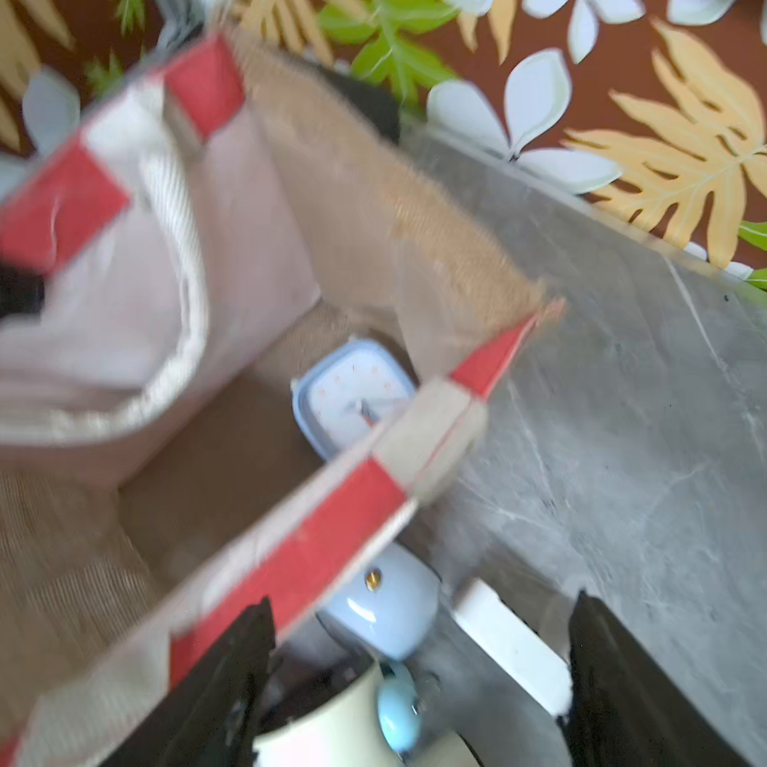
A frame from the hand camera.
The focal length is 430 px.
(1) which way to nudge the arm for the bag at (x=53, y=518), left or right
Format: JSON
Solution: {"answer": "left"}
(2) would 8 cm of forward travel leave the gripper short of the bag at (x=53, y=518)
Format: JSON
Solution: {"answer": true}
